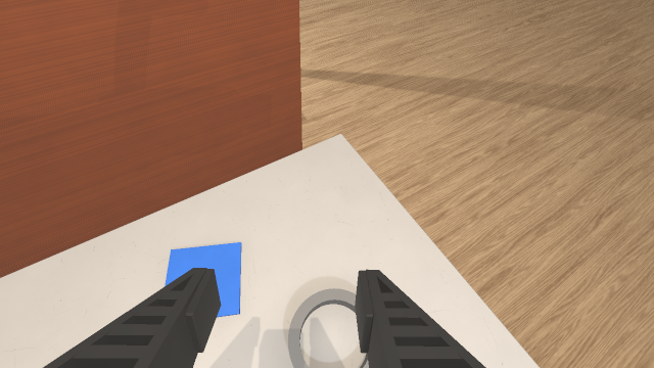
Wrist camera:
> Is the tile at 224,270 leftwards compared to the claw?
Yes.
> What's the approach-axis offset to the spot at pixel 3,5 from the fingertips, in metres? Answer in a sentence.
The spot at pixel 3,5 lies ahead of the gripper tips, along the gripper axis, by 0.28 metres.
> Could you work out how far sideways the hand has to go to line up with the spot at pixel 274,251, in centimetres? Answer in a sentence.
Relative to the jaws, the side-to-side position of the spot at pixel 274,251 is 5 centimetres left.
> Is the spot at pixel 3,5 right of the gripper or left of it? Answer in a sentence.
For alignment with the spot at pixel 3,5, the direction of travel is left.
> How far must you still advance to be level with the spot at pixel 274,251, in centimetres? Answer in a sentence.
Only counting the approach direction, the spot at pixel 274,251 is forward of the fingertip plane by 22 centimetres.
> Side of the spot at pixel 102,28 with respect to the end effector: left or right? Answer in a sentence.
From the hand's current position, the spot at pixel 102,28 is to the left.
